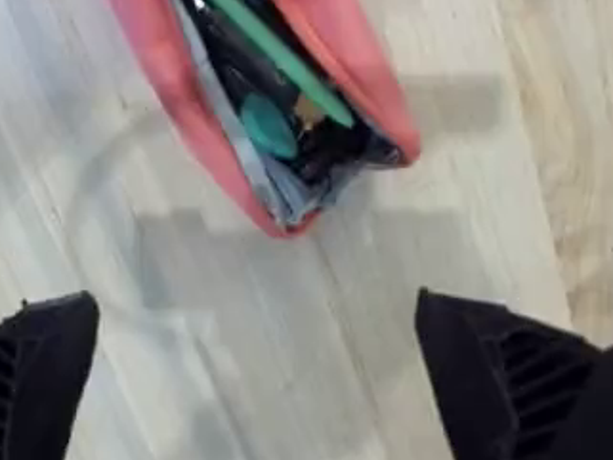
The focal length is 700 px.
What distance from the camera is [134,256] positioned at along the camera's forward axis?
414 mm

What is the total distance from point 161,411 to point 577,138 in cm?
30.2

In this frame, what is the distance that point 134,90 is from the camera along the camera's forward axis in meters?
0.390

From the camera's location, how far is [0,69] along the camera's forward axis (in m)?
0.381

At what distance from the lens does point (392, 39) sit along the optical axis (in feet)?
1.292

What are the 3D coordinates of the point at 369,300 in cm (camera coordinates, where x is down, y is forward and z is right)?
(4.4, 43.2, 3.8)

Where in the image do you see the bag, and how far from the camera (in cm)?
[254,56], 36.1 cm

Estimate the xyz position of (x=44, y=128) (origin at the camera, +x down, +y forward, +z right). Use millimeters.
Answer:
(-58, 391, -149)

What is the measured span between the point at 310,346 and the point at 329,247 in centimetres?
6.6

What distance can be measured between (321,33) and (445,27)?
0.328 feet

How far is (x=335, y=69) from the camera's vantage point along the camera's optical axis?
1.052 ft

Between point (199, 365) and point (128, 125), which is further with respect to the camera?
point (199, 365)

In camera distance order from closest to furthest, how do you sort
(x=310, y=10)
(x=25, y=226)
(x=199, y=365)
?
(x=310, y=10)
(x=25, y=226)
(x=199, y=365)

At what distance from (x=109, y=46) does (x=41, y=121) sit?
58mm

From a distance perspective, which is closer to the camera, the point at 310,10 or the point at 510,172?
the point at 310,10

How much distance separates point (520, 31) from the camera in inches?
15.68

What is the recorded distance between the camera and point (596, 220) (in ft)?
1.409

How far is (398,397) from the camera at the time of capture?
1.479 ft
